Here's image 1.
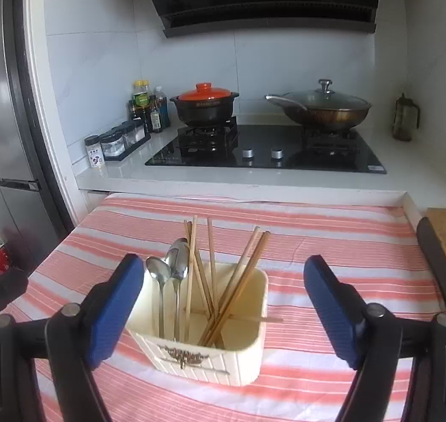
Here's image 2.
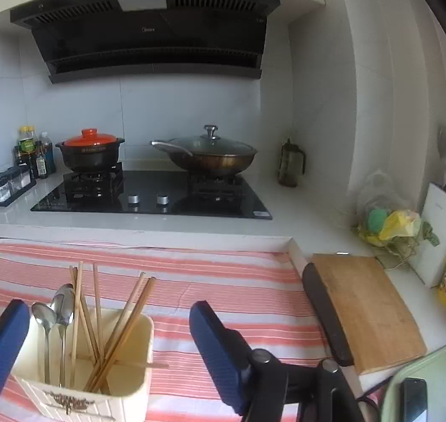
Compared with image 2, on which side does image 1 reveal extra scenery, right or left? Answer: left
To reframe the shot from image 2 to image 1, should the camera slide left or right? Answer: left
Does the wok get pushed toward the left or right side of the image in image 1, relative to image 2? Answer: right
